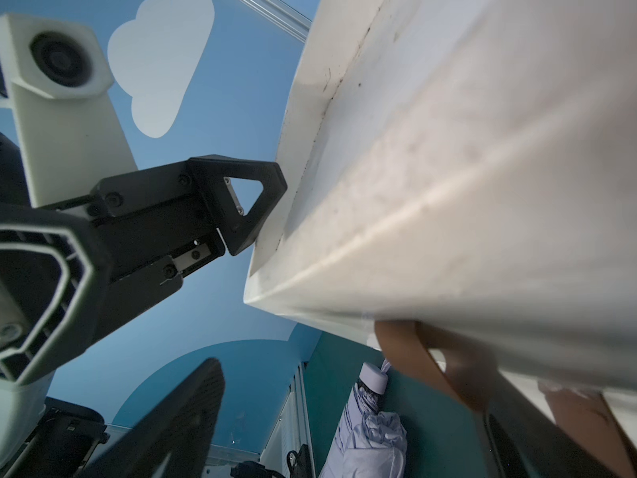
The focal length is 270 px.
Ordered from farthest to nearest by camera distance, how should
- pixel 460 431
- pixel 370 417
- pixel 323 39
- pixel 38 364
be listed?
pixel 370 417 → pixel 460 431 → pixel 323 39 → pixel 38 364

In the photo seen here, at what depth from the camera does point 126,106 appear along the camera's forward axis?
596 millimetres

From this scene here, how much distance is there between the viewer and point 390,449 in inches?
11.91

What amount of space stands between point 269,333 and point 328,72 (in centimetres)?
64.3

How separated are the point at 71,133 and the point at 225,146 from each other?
20.81 inches

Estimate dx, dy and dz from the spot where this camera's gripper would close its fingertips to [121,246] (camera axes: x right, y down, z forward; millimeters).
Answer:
(-106, -44, 45)

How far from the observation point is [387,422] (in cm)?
33.4

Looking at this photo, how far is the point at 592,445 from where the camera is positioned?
0.097 meters

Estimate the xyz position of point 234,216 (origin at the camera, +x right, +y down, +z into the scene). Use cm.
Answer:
(-5.4, -1.4, 17.8)

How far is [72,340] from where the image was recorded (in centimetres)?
11.1

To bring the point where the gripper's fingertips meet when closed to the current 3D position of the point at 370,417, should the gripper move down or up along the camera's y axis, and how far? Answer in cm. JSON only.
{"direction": "down", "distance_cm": 15.8}

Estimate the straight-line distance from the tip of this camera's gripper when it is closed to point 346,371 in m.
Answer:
0.476

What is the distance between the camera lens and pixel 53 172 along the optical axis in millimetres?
136

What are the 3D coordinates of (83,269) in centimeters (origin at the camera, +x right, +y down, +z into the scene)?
(-7.6, 0.9, 9.2)

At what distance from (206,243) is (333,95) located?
0.529 feet

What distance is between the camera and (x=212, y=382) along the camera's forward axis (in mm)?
95

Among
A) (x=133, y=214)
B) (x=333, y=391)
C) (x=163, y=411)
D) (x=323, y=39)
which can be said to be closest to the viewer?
(x=163, y=411)

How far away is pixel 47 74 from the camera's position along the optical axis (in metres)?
0.126

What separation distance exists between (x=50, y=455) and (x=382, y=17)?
0.547 m

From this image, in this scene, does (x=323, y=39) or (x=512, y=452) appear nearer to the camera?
(x=512, y=452)

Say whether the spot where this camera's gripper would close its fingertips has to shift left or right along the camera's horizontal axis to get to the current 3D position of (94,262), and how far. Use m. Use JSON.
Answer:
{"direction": "left", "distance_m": 0.077}

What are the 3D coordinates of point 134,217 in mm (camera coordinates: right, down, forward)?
(-97, -11, 149)

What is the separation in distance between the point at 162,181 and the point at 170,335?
66.4cm

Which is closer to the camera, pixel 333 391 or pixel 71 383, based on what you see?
pixel 333 391

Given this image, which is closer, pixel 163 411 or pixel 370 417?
pixel 163 411

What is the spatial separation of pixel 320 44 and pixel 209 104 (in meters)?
0.483

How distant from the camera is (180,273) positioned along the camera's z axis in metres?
0.167
